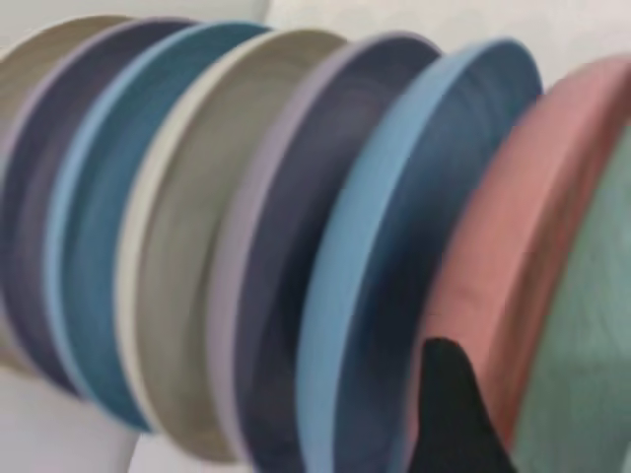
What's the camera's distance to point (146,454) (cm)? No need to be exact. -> 40
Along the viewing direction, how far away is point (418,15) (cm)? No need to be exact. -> 40
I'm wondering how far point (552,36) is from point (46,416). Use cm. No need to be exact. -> 40
